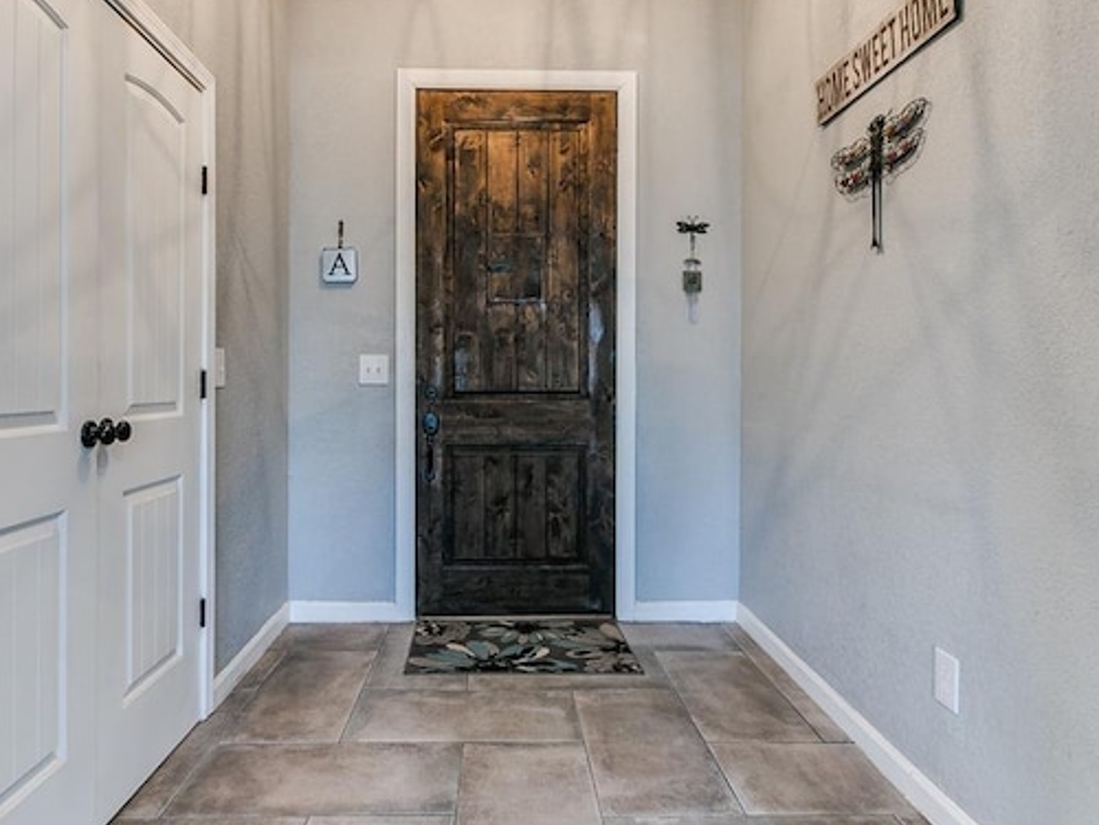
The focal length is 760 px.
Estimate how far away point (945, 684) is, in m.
1.782
